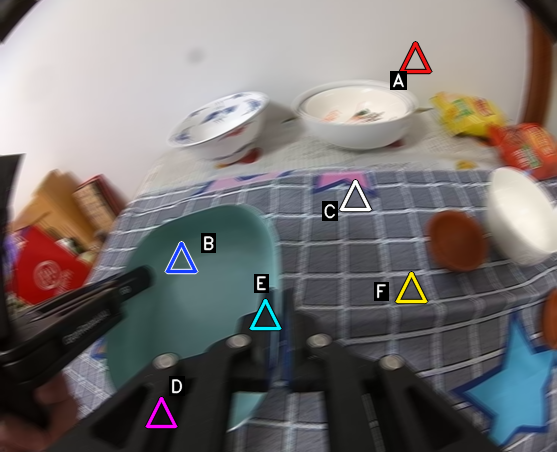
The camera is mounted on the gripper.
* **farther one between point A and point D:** point A
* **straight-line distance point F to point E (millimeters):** 167
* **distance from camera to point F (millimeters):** 190
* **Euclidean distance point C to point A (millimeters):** 348
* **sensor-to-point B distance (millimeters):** 172
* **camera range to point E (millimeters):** 89
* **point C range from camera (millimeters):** 275
